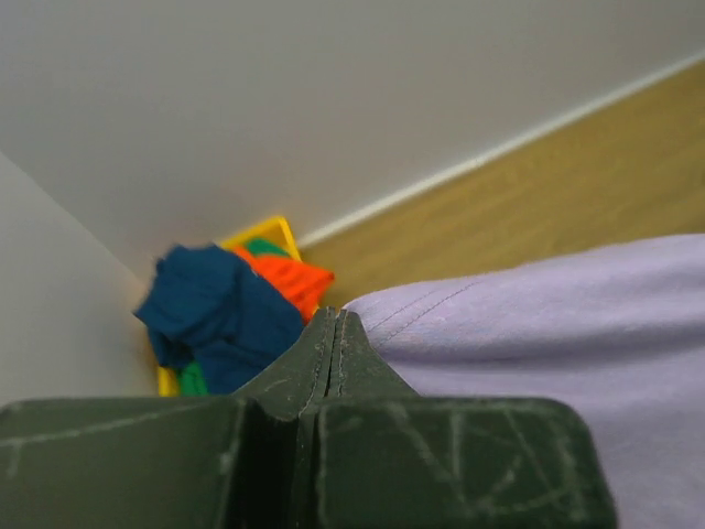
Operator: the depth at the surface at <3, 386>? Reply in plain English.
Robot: I'd say 0.394 m.
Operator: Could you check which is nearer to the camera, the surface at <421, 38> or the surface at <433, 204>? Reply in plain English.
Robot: The surface at <421, 38> is closer to the camera.
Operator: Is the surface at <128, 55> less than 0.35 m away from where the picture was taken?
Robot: No.
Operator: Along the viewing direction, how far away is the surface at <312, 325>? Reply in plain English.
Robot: 0.124 m from the camera.
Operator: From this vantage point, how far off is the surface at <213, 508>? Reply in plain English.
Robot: Roughly 0.031 m from the viewpoint.
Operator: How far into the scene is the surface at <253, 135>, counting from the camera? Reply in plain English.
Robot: Approximately 0.642 m.
